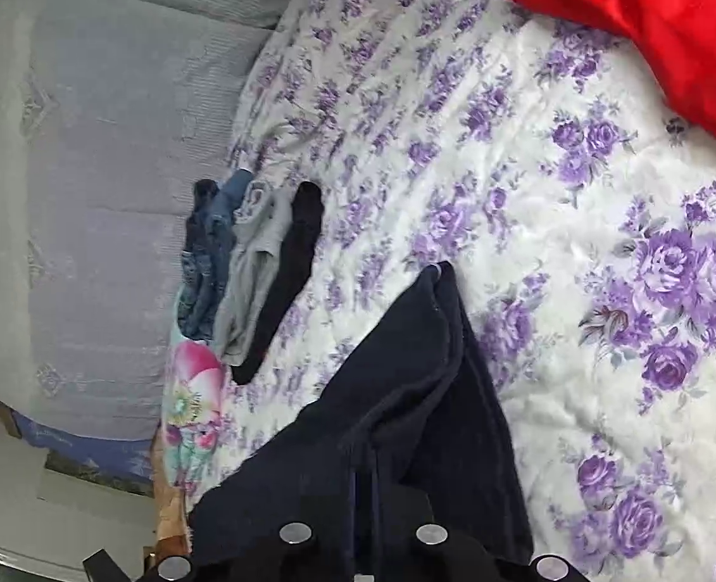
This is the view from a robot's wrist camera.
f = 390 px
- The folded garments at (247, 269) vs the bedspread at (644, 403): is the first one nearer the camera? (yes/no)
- No
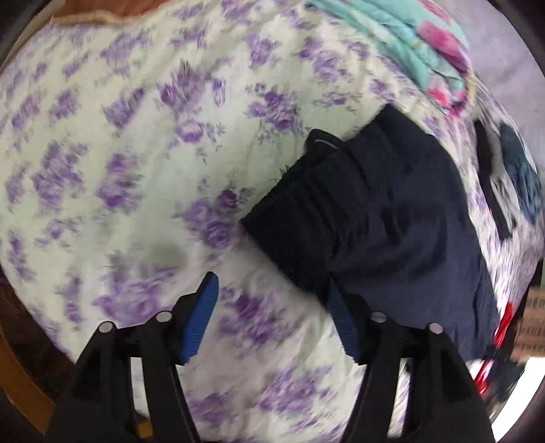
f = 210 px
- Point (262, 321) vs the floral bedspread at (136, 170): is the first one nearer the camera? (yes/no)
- No
